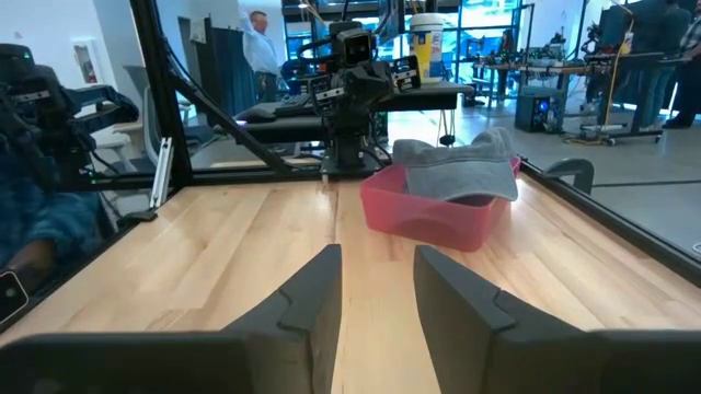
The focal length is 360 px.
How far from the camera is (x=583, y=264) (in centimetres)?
42.2

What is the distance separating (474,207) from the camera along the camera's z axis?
1.405ft

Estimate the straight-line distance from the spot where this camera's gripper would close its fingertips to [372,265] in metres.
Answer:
0.34

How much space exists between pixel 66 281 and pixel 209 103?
40.7 cm

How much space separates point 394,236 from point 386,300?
0.14 m

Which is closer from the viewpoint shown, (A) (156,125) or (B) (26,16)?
(A) (156,125)

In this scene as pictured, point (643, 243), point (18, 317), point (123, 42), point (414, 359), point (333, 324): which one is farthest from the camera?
point (123, 42)

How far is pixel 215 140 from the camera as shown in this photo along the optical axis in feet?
2.82

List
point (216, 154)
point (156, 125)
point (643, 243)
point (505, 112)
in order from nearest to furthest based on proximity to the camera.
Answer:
point (643, 243)
point (156, 125)
point (216, 154)
point (505, 112)

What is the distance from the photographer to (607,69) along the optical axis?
142.40 inches

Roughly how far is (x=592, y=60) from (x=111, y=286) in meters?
4.58

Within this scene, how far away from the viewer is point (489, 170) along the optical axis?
0.49m

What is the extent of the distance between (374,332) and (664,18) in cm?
474.1

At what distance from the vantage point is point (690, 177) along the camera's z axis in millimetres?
2862

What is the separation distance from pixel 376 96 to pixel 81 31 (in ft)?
10.72

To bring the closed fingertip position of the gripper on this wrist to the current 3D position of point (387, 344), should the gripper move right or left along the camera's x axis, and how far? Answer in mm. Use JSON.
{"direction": "right", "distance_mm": 25}

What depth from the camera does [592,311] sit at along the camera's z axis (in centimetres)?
34.5

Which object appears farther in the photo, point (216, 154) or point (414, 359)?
point (216, 154)

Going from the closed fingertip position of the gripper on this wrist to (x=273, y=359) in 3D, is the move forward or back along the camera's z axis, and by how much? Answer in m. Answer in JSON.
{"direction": "back", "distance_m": 0.073}

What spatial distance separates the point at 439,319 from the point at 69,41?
3585 millimetres

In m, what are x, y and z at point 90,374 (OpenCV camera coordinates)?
(-0.026, 0.018, 0.035)

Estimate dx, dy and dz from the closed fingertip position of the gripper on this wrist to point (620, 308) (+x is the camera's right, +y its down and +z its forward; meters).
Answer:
(0.259, 0.090, 0.239)

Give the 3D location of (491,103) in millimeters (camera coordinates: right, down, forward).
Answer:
(1924, -1283, 4767)

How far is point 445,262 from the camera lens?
92mm

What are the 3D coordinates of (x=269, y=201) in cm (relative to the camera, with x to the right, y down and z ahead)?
(-14.5, 0.6, 65.7)

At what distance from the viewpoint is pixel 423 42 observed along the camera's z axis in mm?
1143

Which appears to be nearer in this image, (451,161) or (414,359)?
(414,359)
